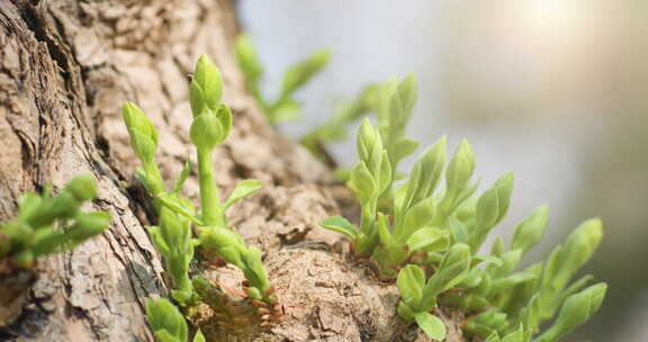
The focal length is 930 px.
dist the green bud at pixel (492, 209) to the plant stem at pixel (208, 190), in centimetres? Format: JSON
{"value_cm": 7.3}
From where the camera sits, does the young leaf at pixel (447, 273) lie nearer than the surface at (3, 255)? Format: JSON
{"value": false}
whether the surface at (537, 224) is farther from the viewer than the surface at (30, 159)
Format: JSON
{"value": true}
What distance is there between the surface at (240, 123) and the young leaf at pixel (447, 273), in centimetres? Format: JSON
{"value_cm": 11.8}
Tell me how far into the scene the plant stem at pixel (208, 190) sits, measured from the camera. Report lengths in centimetres. Format: JSON
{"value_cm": 23.6}
What's farther from the viewpoint: the green bud at pixel (492, 209) or the surface at (240, 123)? Format: JSON
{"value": "surface at (240, 123)"}
Estimate the distance that separates the surface at (537, 224) and the surface at (3, 255). Report lengths in centimetres. Format: JSON
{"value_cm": 14.5}
